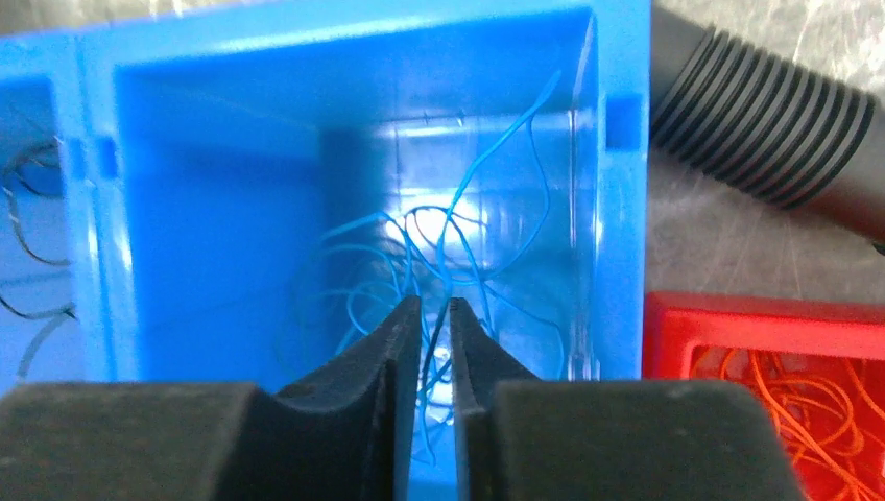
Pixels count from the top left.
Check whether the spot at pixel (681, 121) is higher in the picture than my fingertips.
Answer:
Yes.
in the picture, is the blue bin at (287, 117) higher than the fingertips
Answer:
Yes.
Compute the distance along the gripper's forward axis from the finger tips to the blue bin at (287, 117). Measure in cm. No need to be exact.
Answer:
For the fingertips to be even with the blue bin at (287, 117), the arm must advance 9 centimeters.
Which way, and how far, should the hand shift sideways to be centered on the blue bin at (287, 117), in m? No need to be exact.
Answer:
Taken left-right from the claw, the blue bin at (287, 117) is located 0.06 meters left.
